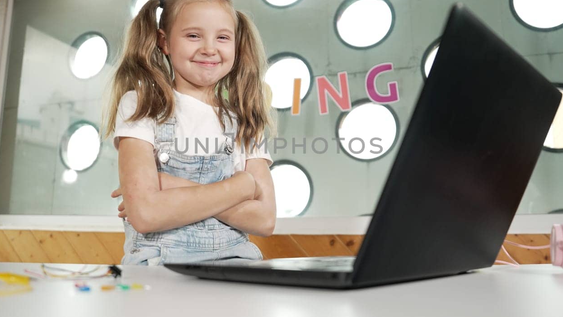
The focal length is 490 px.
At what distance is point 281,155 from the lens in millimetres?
2333

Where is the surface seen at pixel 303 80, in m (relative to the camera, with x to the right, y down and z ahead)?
(0.11, -0.38, 2.37)

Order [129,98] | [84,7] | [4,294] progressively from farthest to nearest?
[84,7], [129,98], [4,294]

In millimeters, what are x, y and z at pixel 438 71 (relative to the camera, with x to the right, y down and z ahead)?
(98, -55, 305)

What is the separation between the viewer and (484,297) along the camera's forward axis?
31 cm

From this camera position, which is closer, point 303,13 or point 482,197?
point 482,197

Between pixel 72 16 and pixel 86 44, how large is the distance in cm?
24

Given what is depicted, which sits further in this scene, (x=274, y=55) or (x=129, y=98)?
(x=274, y=55)

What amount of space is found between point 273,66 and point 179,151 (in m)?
1.49

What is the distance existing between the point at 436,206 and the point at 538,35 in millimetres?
2095

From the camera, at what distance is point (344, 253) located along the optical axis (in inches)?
84.4

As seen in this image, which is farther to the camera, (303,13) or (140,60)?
(303,13)

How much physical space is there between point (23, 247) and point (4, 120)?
86cm

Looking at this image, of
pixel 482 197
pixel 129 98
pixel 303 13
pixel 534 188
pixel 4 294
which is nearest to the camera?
pixel 4 294

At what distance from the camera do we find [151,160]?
898 millimetres

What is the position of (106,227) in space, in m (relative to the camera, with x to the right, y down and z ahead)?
(-0.92, 0.36, 2.56)

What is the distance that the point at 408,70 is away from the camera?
2.24m

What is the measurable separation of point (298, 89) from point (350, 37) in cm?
35

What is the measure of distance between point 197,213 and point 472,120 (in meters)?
0.55

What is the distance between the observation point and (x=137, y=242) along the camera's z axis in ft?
3.10

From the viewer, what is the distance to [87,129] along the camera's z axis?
108 inches

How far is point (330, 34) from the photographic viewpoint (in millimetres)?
2371

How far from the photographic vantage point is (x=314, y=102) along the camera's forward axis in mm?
2326
